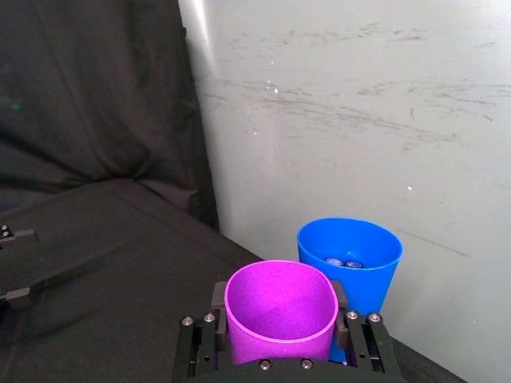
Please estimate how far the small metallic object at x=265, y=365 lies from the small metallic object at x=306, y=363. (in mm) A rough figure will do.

12 millimetres

